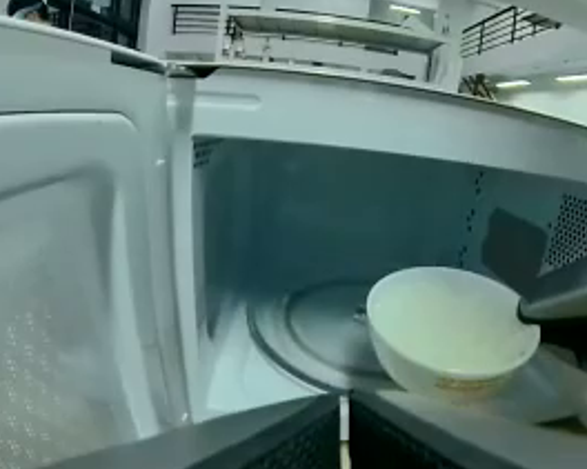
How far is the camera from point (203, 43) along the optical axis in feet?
16.32

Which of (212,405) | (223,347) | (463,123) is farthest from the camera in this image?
(223,347)

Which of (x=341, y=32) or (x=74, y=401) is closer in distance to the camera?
(x=74, y=401)

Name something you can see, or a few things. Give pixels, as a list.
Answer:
- bowl [452, 325]

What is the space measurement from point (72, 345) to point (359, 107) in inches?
6.32

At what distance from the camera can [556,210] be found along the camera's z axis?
24.3 cm

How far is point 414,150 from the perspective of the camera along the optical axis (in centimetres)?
16.1

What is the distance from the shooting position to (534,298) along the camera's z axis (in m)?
0.16

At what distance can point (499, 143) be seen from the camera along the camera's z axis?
0.16 metres

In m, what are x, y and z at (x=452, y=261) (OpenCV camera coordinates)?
(0.223, 0.039, 0.439)

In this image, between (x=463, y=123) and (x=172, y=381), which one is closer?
(x=463, y=123)

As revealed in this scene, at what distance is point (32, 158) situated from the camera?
8.6 centimetres

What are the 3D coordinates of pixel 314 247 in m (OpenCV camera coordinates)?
(0.029, 0.019, 0.463)

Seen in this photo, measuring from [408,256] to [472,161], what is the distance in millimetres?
309

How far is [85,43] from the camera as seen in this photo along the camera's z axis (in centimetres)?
9.1

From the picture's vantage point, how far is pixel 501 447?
0.196 ft

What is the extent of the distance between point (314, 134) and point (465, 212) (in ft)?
1.11

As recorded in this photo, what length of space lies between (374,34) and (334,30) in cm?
35.9
